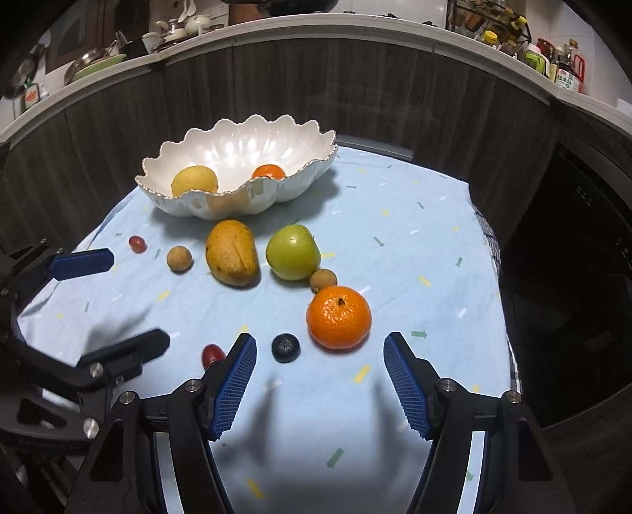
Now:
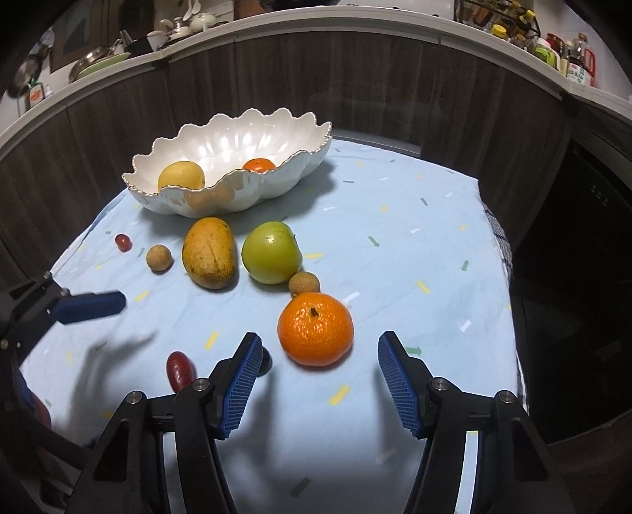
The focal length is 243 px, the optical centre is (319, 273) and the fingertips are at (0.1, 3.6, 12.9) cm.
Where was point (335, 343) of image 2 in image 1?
[359, 327]
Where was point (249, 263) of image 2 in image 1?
[274, 262]
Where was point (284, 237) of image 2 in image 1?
[306, 238]
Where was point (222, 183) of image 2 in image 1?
[245, 188]
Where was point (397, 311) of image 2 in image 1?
[403, 302]
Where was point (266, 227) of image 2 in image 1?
[289, 229]
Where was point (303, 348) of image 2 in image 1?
[333, 333]
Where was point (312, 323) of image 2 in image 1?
[340, 311]
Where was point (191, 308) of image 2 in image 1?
[217, 305]
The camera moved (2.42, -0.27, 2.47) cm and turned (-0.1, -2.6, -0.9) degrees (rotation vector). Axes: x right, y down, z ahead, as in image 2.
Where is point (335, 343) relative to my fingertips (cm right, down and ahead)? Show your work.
In image 1: (359, 327)
Lens distortion: small
With the camera's turn undone = (359, 327) rotated by (0.1, 2.6, 0.9) degrees = (370, 328)
Parallax in x = 370 - 335 = 35 px
Pixels from centre = 370 - 319 = 51 px
Depth = (focal length × move right - pixels from centre × move ahead) / parallax = (243 × 2.42 - 51 × 2.47) / 35 = (588.06 - 125.97) / 35 = 462.09 / 35 = 13.2 cm
Right of the camera = (x - centre x) × depth / focal length = (335 - 319) × 13.2 / 243 = 0.9 cm
Down from the camera = (y - centre y) × depth / focal length = (343 - 273) × 13.2 / 243 = 3.8 cm
Offset = (right, down, depth) - fingertips = (0.9, 3.8, 13.2) - (0.1, 3.6, 12.9) = (0.8, 0.2, 0.3) cm
Would the fingertips close on that exact spot? yes
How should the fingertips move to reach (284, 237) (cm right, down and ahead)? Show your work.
In image 1: (306, 238)
Lens distortion: small
With the camera's turn undone = (306, 238) rotated by (0.1, 2.6, 0.9) degrees = (318, 238)
Parallax in x = 318 - 284 = 34 px
Pixels from centre = 318 - 319 = -1 px
Depth = (focal length × move right - pixels from centre × move ahead) / parallax = (243 × 2.42 - (-1) × 2.47) / 34 = (588.06 - (-2.47)) / 34 = 590.53 / 34 = 17.4 cm
Right of the camera = (x - centre x) × depth / focal length = (284 - 319) × 17.4 / 243 = -2.5 cm
Down from the camera = (y - centre y) × depth / focal length = (237 - 273) × 17.4 / 243 = -2.6 cm
Offset = (right, down, depth) - fingertips = (-2.5, -2.6, 17.4) - (0.1, 3.6, 12.9) = (-2.6, -6.2, 4.5) cm
Would the fingertips close on that exact spot? no
